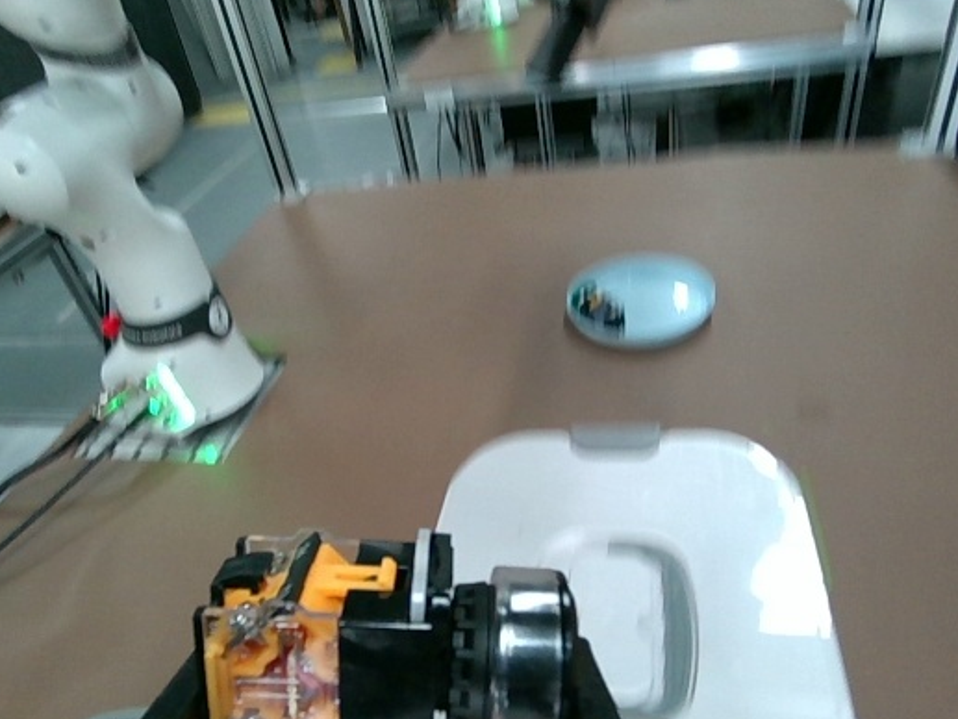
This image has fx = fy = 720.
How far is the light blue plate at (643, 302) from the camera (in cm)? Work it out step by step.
True size ~ 18.0 cm
Edges: (567, 301), (714, 301)
Apparent size = 714 - 567 = 147 px
Depth = focal length * true size / apparent size = 720 * 18.0 / 147 = 88.2 cm
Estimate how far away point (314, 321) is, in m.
1.041
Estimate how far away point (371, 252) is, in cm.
118.3
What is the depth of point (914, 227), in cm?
96.5
